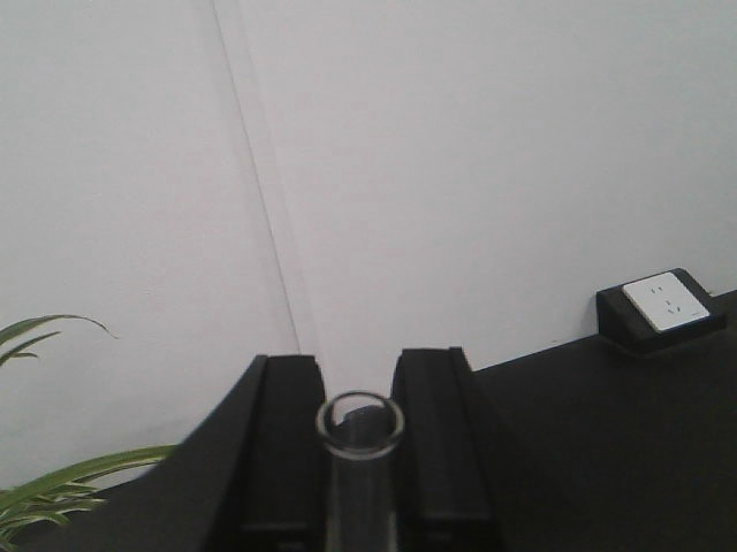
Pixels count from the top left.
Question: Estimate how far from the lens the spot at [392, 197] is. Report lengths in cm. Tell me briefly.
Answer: The spot at [392, 197] appears at a camera distance of 74.3cm.

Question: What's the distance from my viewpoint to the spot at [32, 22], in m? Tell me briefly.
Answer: The spot at [32, 22] lies at roughly 0.605m from the camera.

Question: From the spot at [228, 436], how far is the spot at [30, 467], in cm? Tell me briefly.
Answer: Measured in 3D, the distance from the spot at [228, 436] to the spot at [30, 467] is 76.5cm.

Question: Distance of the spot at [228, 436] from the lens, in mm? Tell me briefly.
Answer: The camera sees the spot at [228, 436] at a depth of 88mm.

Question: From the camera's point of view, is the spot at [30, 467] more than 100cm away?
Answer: No.

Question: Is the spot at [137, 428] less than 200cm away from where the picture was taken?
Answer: Yes.

